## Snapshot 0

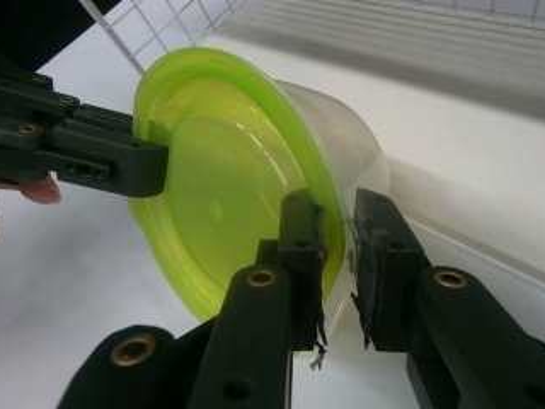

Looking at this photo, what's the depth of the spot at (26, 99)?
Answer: 16.5 cm.
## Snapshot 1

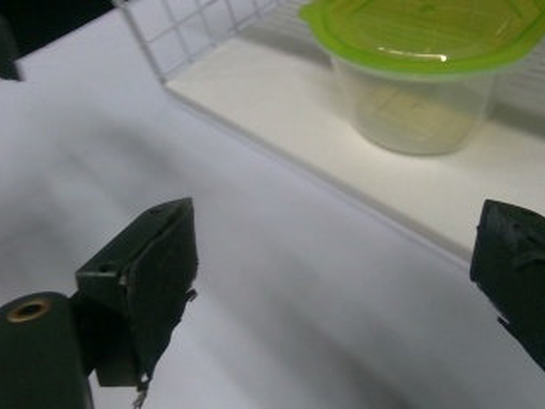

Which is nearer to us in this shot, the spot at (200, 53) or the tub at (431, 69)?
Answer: The tub at (431, 69).
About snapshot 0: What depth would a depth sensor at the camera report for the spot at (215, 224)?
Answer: 15.7 cm.
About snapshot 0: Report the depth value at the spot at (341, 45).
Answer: 26.8 cm.
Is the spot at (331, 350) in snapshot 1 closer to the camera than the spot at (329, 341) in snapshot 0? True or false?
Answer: True.
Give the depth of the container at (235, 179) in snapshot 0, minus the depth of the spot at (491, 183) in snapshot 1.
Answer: -2.9 cm.
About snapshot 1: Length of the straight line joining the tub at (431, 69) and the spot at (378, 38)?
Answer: 3.2 cm.
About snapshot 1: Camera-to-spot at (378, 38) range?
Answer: 15.6 cm.
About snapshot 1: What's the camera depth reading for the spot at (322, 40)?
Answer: 16.0 cm.
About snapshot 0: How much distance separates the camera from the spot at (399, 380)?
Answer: 16.0 cm.
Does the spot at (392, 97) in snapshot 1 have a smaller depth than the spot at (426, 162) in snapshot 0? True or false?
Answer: True.
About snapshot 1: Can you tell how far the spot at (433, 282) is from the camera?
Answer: 16.0 cm.
